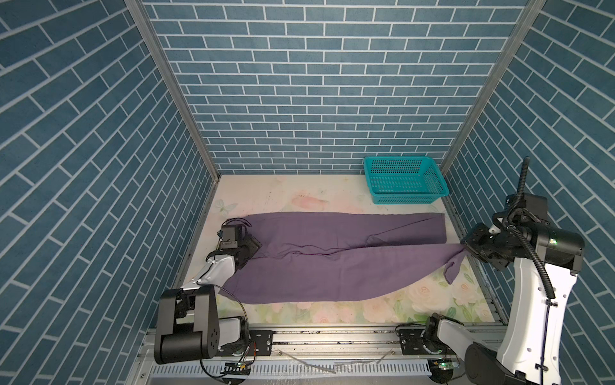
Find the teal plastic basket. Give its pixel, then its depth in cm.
(414, 180), 121.8 cm
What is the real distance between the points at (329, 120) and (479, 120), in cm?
62.8
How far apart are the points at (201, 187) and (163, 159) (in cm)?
29.6
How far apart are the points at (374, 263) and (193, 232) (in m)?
0.806
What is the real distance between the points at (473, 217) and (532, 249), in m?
0.720
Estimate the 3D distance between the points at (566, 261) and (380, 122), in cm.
79.7
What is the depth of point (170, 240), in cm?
89.6
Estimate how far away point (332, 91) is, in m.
0.926
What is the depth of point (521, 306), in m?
0.388
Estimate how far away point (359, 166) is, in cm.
123.1
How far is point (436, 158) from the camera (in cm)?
118.0
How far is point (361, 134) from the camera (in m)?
1.079
